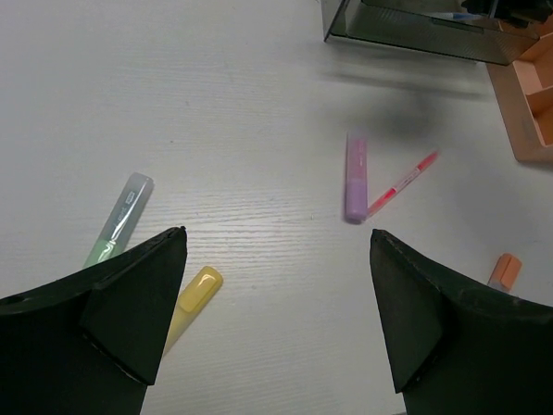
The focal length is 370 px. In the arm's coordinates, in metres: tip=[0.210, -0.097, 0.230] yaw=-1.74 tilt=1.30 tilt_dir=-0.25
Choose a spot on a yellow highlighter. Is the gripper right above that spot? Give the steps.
Yellow highlighter: at (207, 282)
Where the gripper would land: (221, 302)
Offset right in the picture ≈ -0.016 m
Offset up in the picture ≈ 0.016 m
Picture right, in the arm's axes = (cos(yaw), sin(yaw)) = (cos(-1.74), sin(-1.74)) = (-0.168, -0.986)
Picture up, in the arm's axes = (-sin(yaw), cos(yaw)) = (0.986, -0.168)
Move = offset right * picture right + offset up * picture up = -0.016 * (-0.168, -0.986) + 0.016 * (0.986, -0.168) = (0.018, 0.013) m
New position = tip + move = (0.210, -0.097) + (0.018, 0.013) = (0.228, -0.084) m
Distance to move = sqrt(0.018^2 + 0.013^2) = 0.022 m
Lined up (within 0.02 m)? 0.022 >= 0.02, so no
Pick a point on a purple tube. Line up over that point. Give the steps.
Purple tube: at (357, 202)
Where the gripper would land: (221, 302)
Offset right in the picture ≈ 0.137 m
Offset up in the picture ≈ 0.110 m
Picture right, in the arm's axes = (cos(yaw), sin(yaw)) = (cos(-1.74), sin(-1.74)) = (-0.168, -0.986)
Picture up, in the arm's axes = (-sin(yaw), cos(yaw)) = (0.986, -0.168)
Move = offset right * picture right + offset up * picture up = 0.137 * (-0.168, -0.986) + 0.110 * (0.986, -0.168) = (0.085, -0.154) m
New position = tip + move = (0.210, -0.097) + (0.085, -0.154) = (0.295, -0.251) m
Distance to move = sqrt(0.085^2 + (-0.154)^2) = 0.176 m
Lined up already (within 0.02 m)? 0.176 >= 0.02, so no
